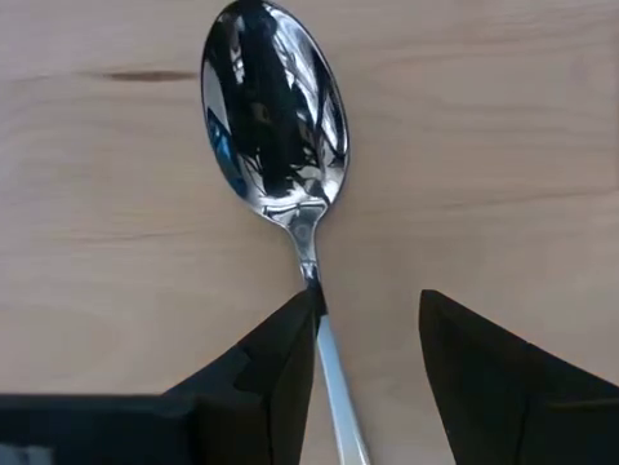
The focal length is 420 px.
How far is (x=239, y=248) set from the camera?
12.1 cm

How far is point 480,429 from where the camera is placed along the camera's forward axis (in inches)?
2.71

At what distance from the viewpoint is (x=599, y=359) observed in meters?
0.12

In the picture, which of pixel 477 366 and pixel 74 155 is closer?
pixel 477 366

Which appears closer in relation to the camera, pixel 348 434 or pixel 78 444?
pixel 78 444

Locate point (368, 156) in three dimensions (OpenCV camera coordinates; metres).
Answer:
(0.016, -0.021, 0.116)

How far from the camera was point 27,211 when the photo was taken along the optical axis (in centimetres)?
12.3

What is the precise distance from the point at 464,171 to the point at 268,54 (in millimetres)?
61

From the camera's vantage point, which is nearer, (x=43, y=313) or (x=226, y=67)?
(x=226, y=67)

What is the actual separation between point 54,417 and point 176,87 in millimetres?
99

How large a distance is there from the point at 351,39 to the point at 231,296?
7.9cm

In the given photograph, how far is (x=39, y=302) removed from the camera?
0.13 m

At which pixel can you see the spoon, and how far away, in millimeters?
(274, 124), 107 millimeters

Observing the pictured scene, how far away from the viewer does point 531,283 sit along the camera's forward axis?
0.386ft

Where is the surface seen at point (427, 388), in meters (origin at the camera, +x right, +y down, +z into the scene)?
(0.036, 0.047, 0.124)

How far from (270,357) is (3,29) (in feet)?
0.39

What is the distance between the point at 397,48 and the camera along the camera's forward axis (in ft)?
0.37

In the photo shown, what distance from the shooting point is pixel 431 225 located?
117mm
